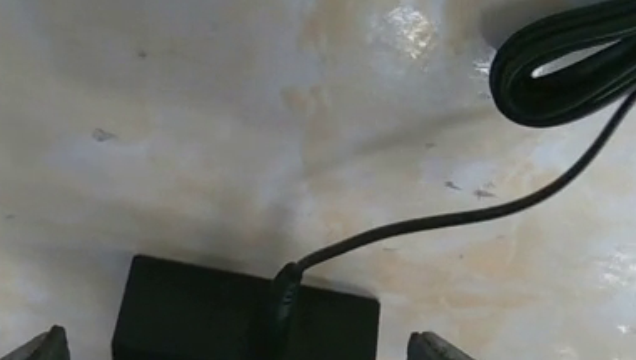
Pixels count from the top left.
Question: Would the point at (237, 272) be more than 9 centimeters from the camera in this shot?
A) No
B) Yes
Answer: B

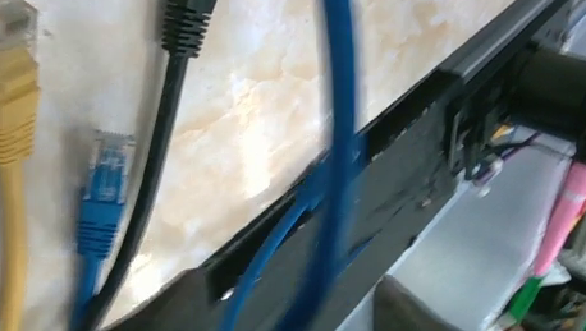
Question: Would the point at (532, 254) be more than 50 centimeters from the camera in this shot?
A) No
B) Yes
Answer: B

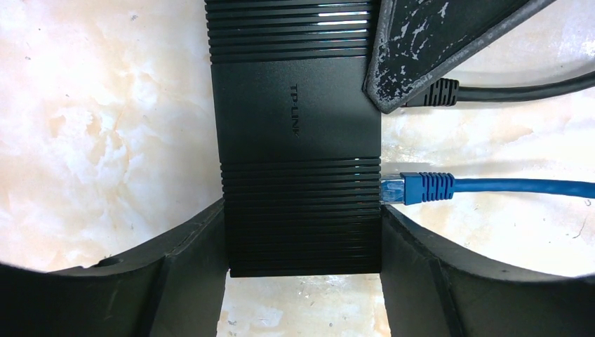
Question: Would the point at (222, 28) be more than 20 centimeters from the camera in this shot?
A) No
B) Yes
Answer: A

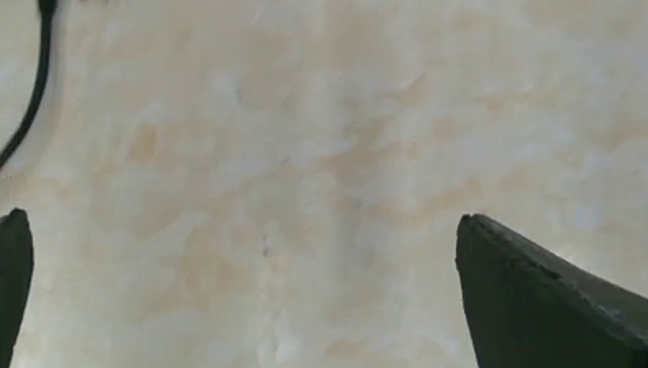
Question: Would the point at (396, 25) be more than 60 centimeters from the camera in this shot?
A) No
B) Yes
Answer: A

